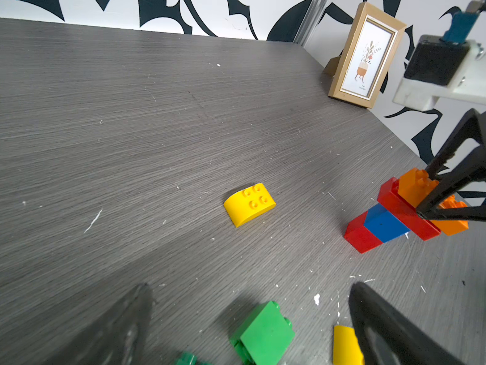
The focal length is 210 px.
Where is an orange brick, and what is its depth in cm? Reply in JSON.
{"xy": [415, 184], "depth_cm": 21.4}
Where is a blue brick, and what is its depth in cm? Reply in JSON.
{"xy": [382, 223], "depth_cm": 25.0}
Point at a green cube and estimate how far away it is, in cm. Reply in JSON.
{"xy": [261, 341], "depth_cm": 16.2}
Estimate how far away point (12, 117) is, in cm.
22.2
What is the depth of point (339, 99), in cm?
57.2
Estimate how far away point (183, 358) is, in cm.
14.4
